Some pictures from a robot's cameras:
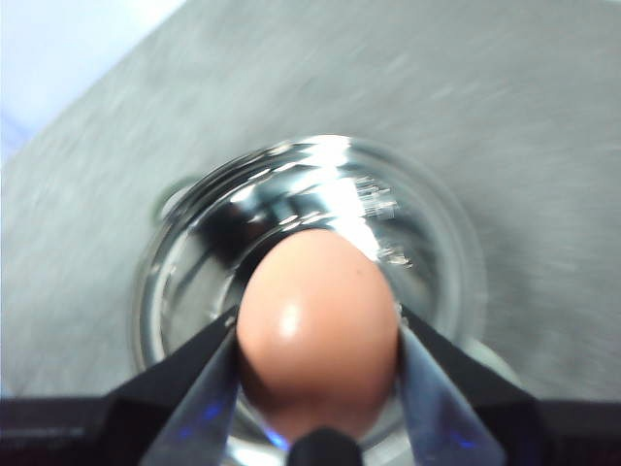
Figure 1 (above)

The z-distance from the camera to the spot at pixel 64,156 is 0.646 m.
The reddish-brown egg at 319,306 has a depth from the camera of 0.102 m.
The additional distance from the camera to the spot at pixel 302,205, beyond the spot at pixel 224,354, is 0.274 m.
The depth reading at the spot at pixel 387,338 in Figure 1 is 0.107 m.
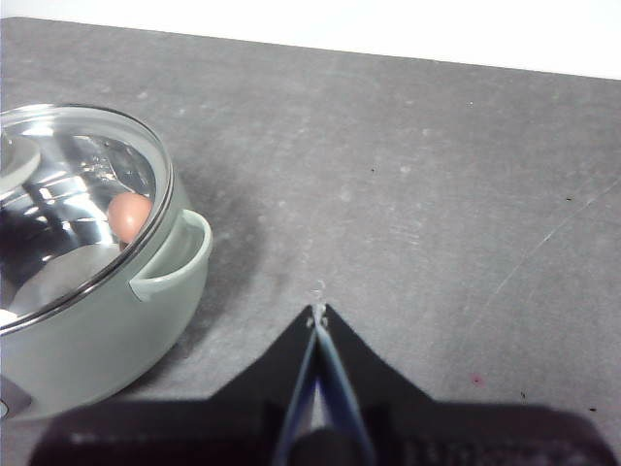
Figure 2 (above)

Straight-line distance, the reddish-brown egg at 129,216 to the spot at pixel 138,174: 0.040 m.
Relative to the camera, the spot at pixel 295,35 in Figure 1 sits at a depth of 0.650 m.
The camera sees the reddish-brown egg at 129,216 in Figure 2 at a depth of 0.389 m.
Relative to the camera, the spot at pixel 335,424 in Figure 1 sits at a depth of 0.100 m.
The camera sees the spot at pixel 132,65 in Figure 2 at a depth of 0.722 m.
